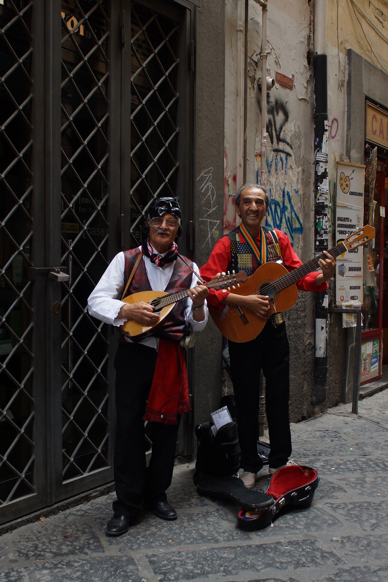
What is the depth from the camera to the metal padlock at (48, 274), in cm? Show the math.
Edge pixels: (26, 275), (68, 275)
Actual size across the view ~ 20.4 cm
Size in the image = 68 - 26 = 42 px
Focal length ~ 680 px
Depth = focal length * actual size / size in the image = 680 * 20.4 / 42 = 330.3 cm
